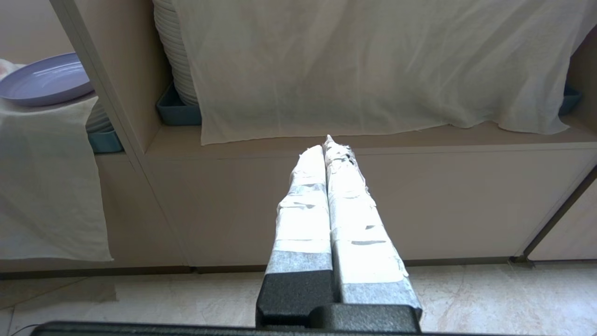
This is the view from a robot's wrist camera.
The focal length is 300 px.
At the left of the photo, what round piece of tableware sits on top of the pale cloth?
Plate
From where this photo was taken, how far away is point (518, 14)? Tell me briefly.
458mm or so.
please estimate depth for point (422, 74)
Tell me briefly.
Point (422, 74) sits about 502mm away.
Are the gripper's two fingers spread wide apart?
No, the two fingers are close together.
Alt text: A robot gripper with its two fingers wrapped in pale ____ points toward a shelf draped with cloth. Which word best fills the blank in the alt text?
Tape
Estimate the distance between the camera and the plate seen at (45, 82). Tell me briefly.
About 559mm from the camera.
